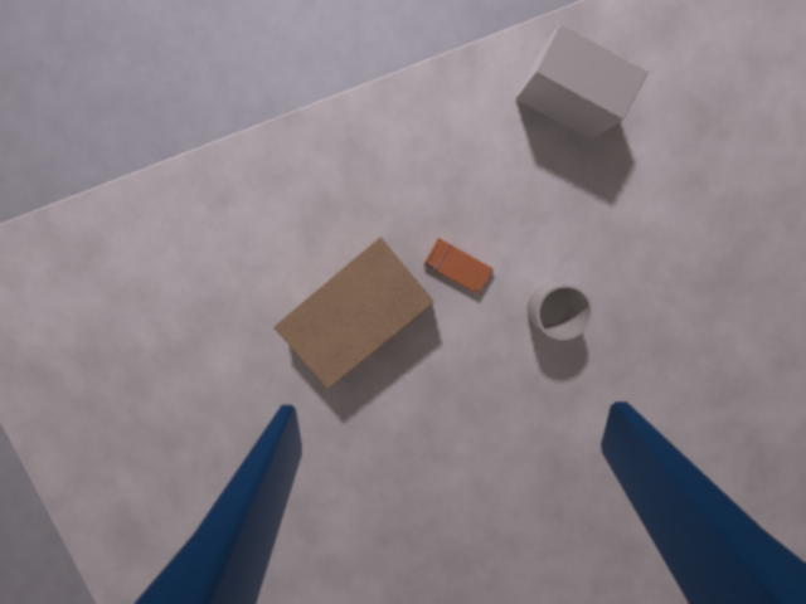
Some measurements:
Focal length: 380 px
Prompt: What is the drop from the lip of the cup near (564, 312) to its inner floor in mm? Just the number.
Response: 38

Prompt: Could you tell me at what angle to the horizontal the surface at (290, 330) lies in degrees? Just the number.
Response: 0

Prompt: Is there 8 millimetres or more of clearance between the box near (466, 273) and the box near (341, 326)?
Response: Yes

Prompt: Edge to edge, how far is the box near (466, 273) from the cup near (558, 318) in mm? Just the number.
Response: 46

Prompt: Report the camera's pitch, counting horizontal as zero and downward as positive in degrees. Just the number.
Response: 83

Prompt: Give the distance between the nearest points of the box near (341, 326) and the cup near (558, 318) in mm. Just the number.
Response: 94

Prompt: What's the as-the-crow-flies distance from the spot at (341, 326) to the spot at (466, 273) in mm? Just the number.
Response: 132

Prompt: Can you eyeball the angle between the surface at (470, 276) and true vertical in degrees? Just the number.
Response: 90

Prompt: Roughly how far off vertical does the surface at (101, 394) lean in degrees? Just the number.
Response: 90

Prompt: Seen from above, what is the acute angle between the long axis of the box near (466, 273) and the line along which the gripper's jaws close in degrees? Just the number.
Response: 30

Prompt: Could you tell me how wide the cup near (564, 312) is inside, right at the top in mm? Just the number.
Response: 47

